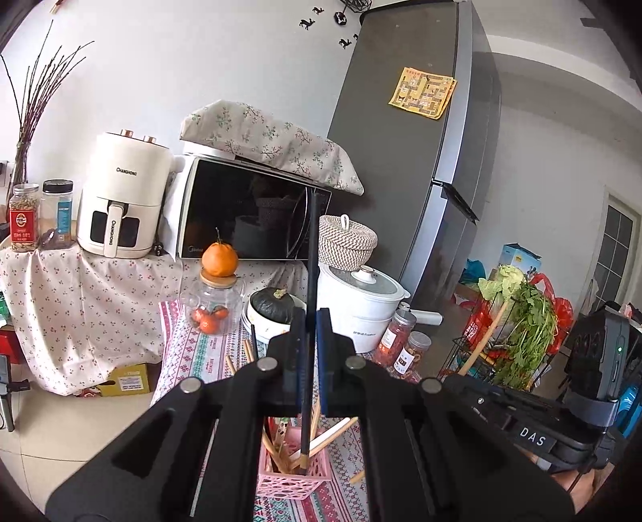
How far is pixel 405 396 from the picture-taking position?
6.2 centimetres

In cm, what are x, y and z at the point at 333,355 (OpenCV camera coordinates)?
(0.8, 3.6, 8.1)

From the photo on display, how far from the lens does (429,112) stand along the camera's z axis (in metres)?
0.698

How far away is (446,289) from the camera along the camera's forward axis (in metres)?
1.156

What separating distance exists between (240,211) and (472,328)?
71.1cm

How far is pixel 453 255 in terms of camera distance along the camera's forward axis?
100.0 cm

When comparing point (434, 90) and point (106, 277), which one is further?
point (434, 90)

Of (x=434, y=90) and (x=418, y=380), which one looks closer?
(x=418, y=380)

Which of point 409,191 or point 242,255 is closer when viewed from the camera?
point 242,255

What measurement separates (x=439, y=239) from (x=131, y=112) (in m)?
1.108

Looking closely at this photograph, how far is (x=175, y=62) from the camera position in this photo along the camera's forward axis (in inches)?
21.63

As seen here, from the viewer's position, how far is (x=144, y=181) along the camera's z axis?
46.8 cm

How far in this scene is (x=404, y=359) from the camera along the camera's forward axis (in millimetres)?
513

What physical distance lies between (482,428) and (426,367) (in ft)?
4.336

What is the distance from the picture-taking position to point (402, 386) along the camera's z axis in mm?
65

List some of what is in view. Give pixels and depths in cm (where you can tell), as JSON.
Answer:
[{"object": "black chopstick", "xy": [311, 281]}, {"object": "orange", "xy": [219, 261], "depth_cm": 48.6}, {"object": "pink perforated holder", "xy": [295, 478]}]

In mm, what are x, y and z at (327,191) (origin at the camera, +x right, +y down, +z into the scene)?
(57, -197, 778)

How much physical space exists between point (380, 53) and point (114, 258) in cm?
127.4
